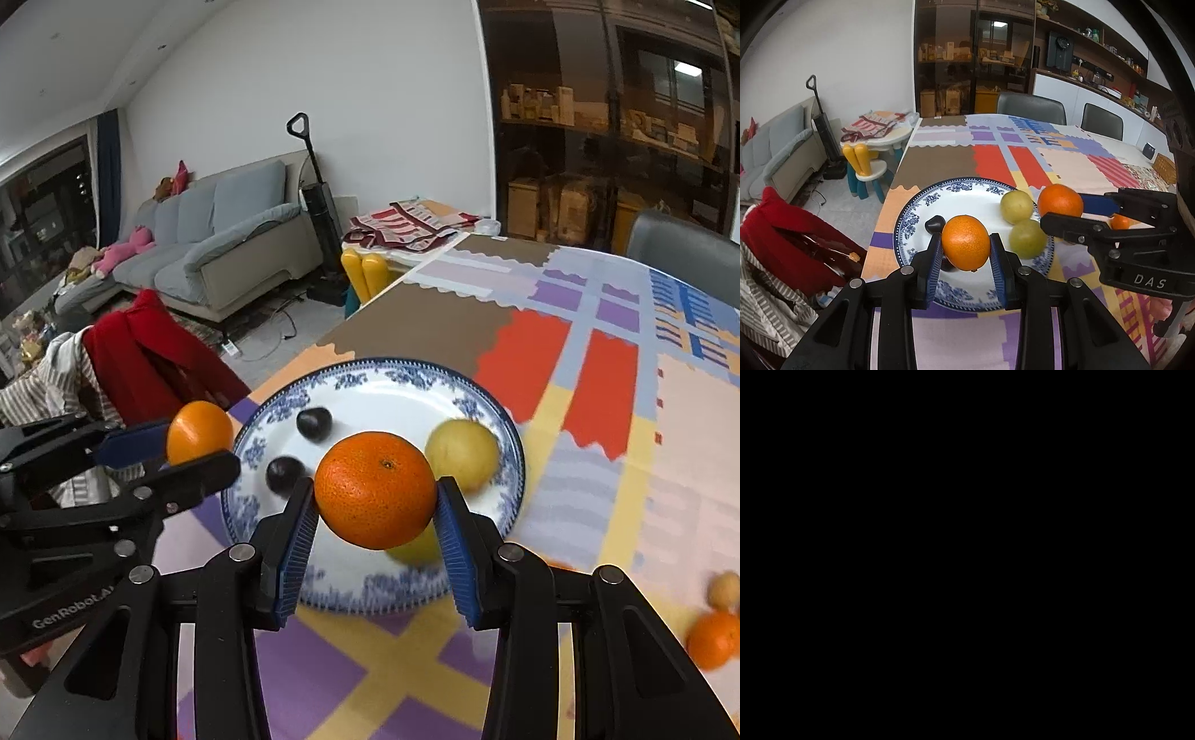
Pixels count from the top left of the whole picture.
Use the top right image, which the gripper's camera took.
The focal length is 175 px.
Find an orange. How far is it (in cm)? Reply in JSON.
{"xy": [966, 245], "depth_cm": 9.9}
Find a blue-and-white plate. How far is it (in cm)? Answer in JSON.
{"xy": [922, 210], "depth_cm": 25.3}
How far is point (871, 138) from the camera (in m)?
1.039
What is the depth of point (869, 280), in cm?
16.9
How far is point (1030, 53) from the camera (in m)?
0.897
